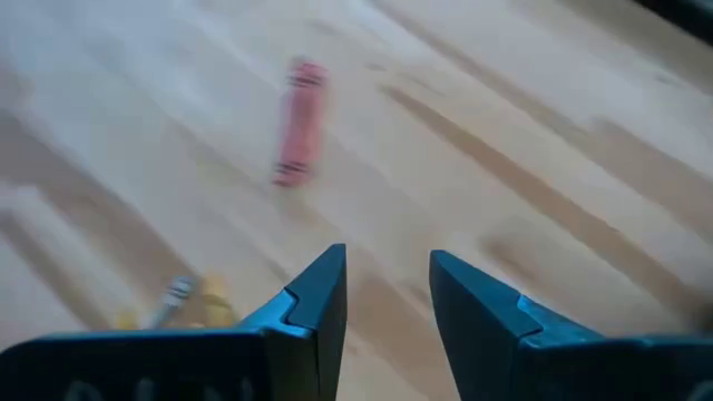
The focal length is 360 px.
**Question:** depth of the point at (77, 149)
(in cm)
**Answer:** 27.7

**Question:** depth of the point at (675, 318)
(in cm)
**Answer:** 20.6

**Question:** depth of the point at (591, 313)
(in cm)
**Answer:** 21.3

